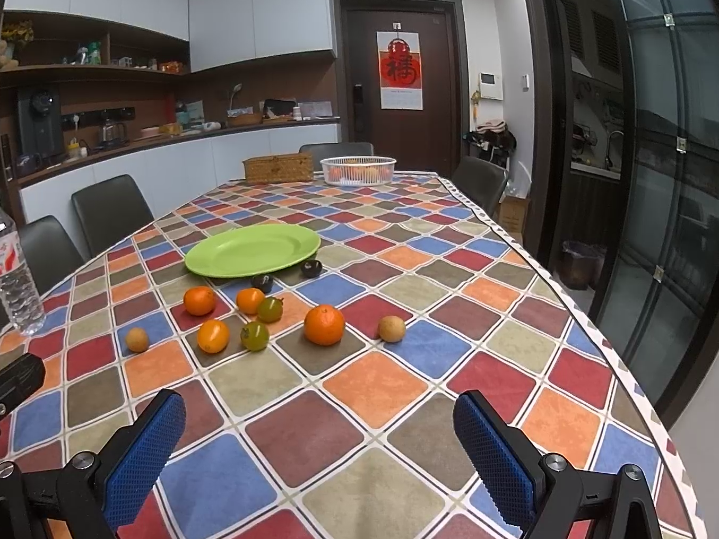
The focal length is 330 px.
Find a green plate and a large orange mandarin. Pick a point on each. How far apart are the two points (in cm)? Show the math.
Green plate: at (251, 250), depth ≈ 53.1 cm
Large orange mandarin: at (325, 322), depth ≈ 29.7 cm
Difference in the image plane ≈ 15.3 cm
Depth difference = 53.1 - 29.7 = 23.4 cm
Straight-line distance = √(difference in the image plane² + depth difference²) = √(15.3² + 23.4²) = 28.0 cm
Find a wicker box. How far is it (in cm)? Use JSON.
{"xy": [289, 166], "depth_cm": 109.9}
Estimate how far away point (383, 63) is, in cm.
201.1
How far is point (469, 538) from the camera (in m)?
0.14
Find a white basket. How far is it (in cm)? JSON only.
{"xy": [348, 171], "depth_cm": 95.2}
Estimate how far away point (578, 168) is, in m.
1.47
